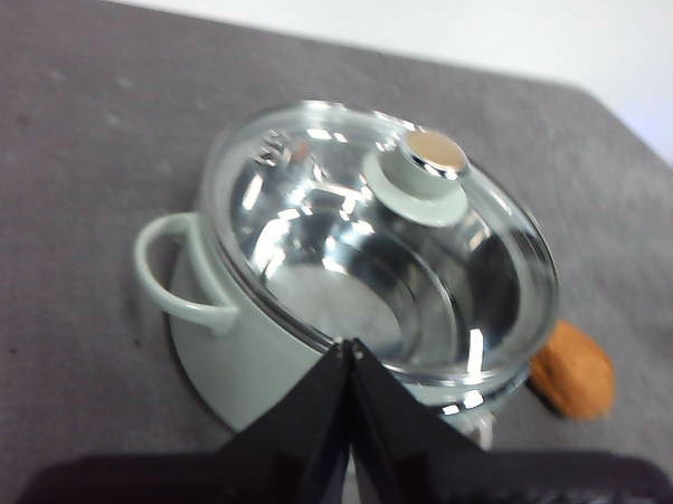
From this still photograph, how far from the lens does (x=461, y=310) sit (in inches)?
15.74

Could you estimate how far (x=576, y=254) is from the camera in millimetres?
625

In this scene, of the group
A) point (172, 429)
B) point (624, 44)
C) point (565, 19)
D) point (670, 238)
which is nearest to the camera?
point (172, 429)

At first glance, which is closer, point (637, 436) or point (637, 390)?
point (637, 436)

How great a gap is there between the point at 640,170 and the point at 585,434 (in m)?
0.610

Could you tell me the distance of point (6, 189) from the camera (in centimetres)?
41.1

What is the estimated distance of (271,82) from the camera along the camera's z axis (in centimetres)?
65.2

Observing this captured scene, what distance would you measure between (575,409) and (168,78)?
0.535 m

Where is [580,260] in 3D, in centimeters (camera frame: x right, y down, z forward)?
(29.9, 1.1, 61.8)

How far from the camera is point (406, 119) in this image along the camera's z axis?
0.711 m

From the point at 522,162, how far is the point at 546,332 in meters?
0.496

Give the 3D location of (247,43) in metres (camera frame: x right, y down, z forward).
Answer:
(-0.122, -0.288, 0.705)

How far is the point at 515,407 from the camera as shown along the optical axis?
0.433m

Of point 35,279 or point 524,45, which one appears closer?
point 35,279

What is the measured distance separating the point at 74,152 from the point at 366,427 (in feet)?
1.492

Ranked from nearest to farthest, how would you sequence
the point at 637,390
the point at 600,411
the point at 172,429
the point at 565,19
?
the point at 172,429, the point at 600,411, the point at 637,390, the point at 565,19

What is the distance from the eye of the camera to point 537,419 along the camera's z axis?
432 mm

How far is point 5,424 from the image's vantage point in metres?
0.299

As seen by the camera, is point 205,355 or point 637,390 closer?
point 205,355

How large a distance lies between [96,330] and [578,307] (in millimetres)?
476

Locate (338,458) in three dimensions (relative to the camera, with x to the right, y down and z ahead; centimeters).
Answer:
(0.0, 4.4, 10.8)

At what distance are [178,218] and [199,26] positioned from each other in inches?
19.82

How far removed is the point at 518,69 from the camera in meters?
0.989
